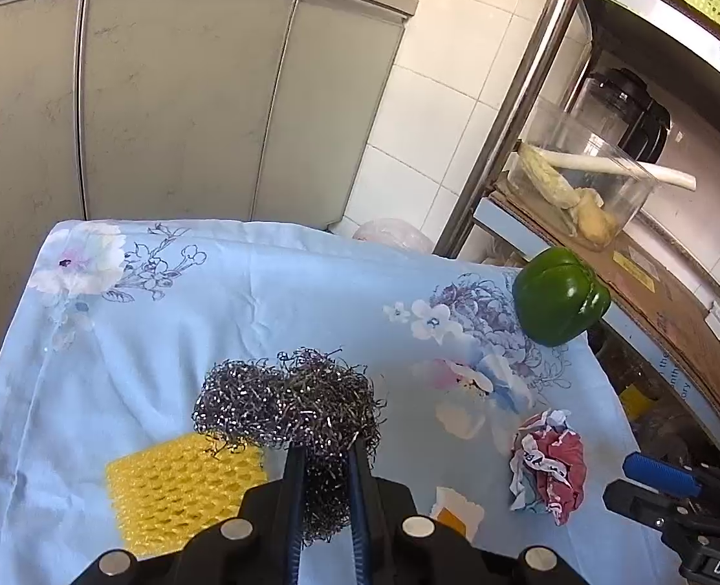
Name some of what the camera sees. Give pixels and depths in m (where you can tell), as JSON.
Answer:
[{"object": "yellow foam net", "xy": [182, 490]}, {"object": "blue flowered cloth", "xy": [215, 329], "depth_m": 0.246}, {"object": "steel wool scourer", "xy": [292, 400], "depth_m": 0.115}]

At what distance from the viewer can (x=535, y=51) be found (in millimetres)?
403

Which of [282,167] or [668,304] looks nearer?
[668,304]

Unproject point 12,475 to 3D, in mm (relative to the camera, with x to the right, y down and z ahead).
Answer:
(-174, 84, 126)

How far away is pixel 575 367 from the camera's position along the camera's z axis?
0.345 m

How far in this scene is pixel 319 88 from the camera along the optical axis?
2.638ft

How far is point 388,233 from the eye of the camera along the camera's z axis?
0.993 meters

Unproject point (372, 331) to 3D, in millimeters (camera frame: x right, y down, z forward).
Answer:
(10, 28, 291)

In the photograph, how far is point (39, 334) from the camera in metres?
0.190

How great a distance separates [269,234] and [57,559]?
0.275 metres

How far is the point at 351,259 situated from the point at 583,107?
601 millimetres

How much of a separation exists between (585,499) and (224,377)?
0.892 feet

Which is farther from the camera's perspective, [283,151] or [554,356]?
[283,151]

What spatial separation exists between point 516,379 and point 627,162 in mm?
410

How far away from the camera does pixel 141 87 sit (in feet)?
1.627

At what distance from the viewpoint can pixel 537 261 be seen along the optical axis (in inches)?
13.81

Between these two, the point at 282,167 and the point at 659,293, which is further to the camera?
the point at 282,167

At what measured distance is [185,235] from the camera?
291mm
